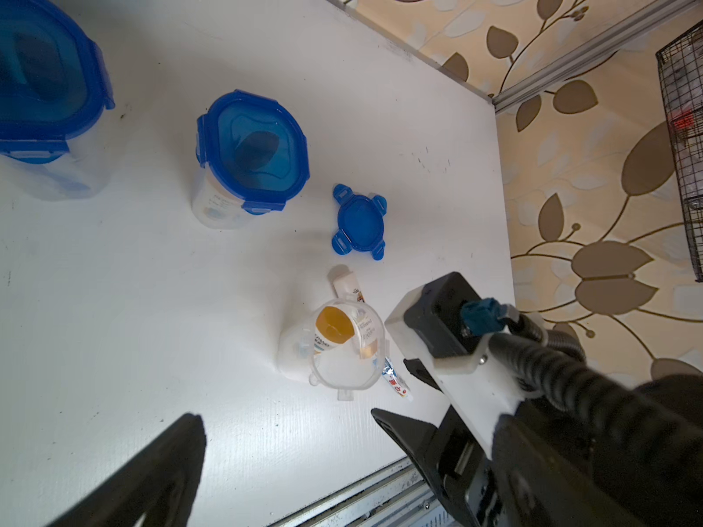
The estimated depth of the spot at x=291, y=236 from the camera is 39.6 cm.
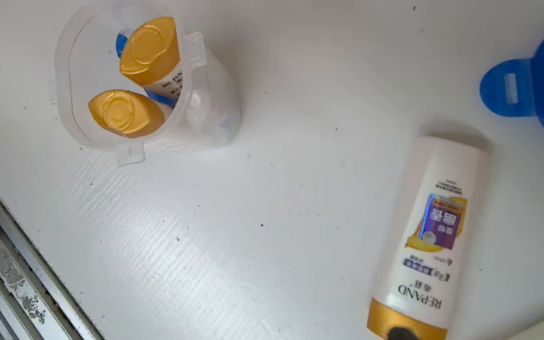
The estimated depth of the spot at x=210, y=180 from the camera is 33.2 cm.
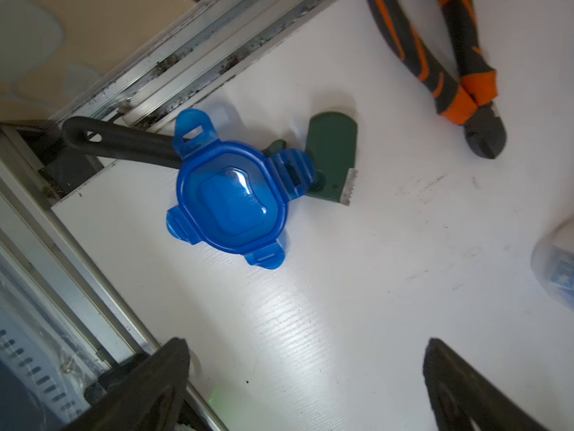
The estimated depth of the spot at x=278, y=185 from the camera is 17.6 cm.
